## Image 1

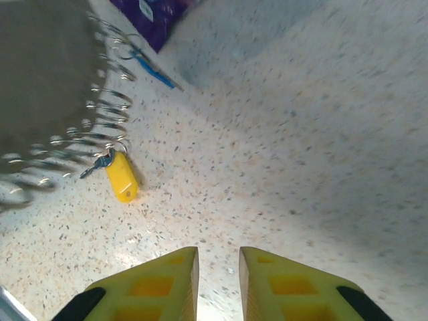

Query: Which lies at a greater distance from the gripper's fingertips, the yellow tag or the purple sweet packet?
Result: the purple sweet packet
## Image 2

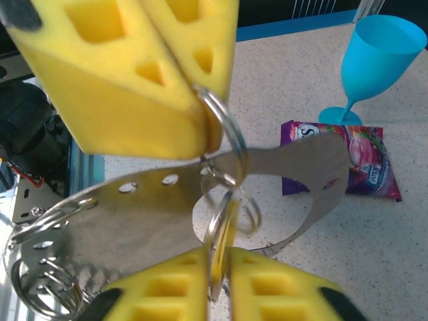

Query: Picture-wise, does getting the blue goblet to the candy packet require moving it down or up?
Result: down
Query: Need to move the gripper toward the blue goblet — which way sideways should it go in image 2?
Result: right
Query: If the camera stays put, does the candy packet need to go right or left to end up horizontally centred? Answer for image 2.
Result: left
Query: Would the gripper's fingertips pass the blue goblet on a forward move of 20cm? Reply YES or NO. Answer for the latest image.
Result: NO
